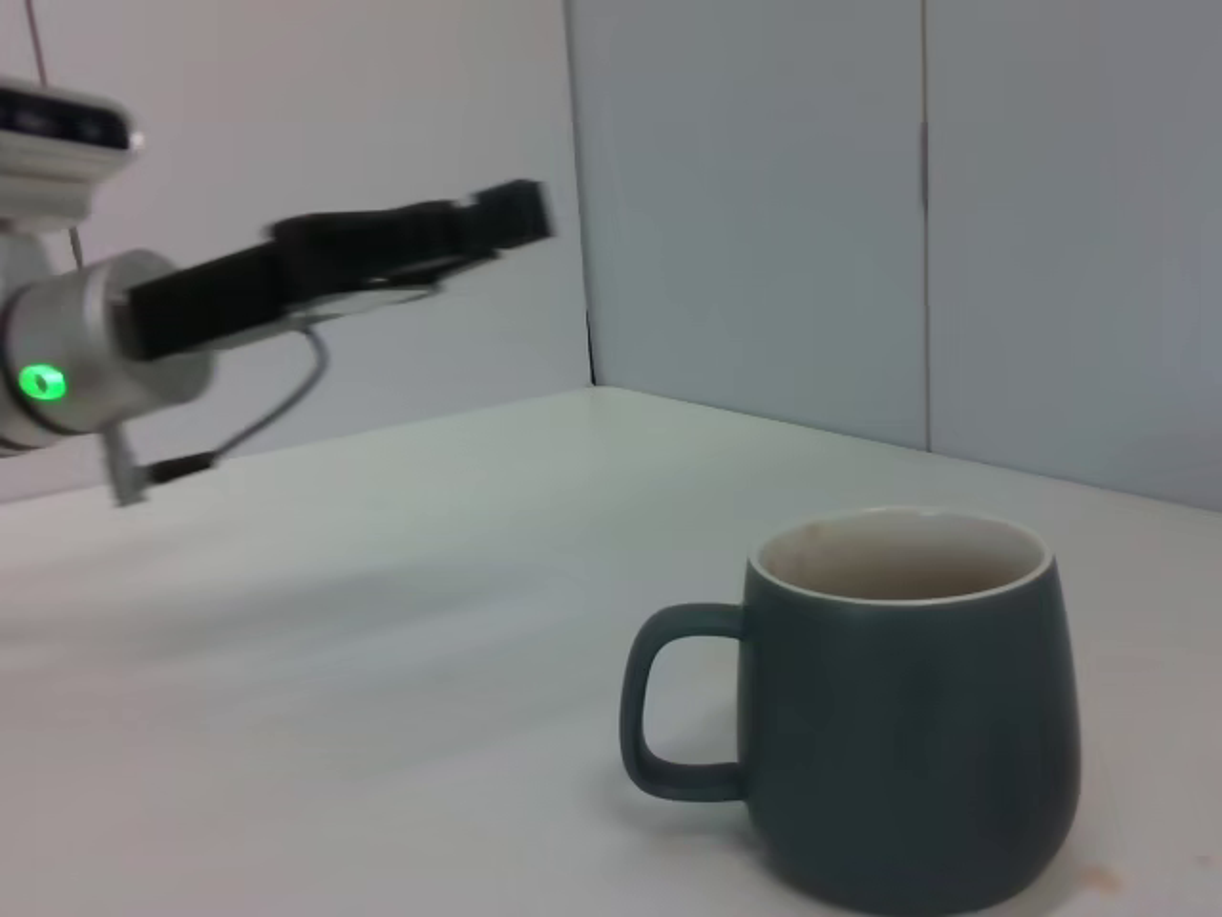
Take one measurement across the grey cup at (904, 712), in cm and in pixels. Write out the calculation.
Actual span ≈ 12.3 cm
Edge pixels: (621, 712), (1077, 712)
Span in the image = 1077 − 621 = 456 px
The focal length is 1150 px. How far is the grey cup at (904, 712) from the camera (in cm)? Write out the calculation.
Depth = focal length × actual span / span in the image = 1150 × 12.3 / 456 = 31.0 cm
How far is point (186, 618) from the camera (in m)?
0.567
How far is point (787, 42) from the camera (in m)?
0.778
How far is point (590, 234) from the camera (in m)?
1.035
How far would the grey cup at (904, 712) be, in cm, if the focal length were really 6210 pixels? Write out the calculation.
Depth = focal length × actual span / span in the image = 6210 × 12.3 / 456 = 167.5 cm
